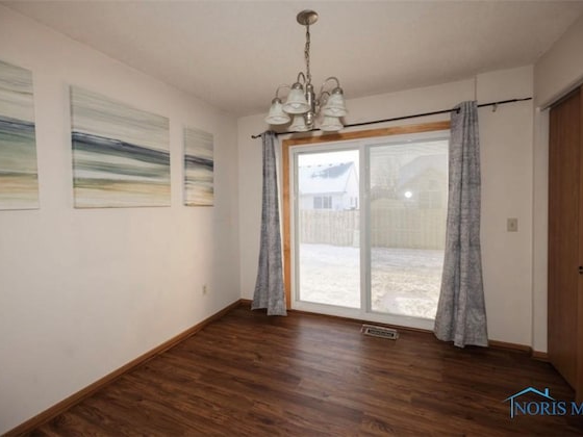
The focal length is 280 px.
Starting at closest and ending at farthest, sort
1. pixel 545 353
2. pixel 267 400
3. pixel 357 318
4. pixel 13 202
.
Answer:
1. pixel 13 202
2. pixel 267 400
3. pixel 545 353
4. pixel 357 318

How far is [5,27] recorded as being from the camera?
160 centimetres

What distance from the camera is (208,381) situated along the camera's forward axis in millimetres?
2158

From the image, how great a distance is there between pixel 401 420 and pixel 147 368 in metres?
1.99

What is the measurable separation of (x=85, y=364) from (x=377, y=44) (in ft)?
10.4

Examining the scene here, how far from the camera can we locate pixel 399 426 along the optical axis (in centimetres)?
172

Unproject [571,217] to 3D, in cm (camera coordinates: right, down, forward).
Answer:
(205, 0, 207)

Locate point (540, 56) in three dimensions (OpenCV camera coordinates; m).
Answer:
(2.02, -1.32, 2.29)

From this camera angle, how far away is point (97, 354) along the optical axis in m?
2.08

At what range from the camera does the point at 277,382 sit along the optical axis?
2141mm

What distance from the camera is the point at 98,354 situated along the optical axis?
6.83ft

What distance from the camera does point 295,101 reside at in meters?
1.53

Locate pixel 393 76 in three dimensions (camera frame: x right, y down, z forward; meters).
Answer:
(0.94, -1.32, 2.60)

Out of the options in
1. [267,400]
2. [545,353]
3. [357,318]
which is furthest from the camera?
[357,318]

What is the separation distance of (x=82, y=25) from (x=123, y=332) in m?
2.25

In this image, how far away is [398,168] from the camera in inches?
121

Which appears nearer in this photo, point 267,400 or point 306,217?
point 267,400

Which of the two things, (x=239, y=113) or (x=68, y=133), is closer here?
(x=68, y=133)

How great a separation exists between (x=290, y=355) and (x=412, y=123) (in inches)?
102

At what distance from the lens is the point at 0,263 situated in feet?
5.17

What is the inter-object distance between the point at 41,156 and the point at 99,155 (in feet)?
1.18

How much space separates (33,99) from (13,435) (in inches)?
80.0

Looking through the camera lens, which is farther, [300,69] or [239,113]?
[239,113]
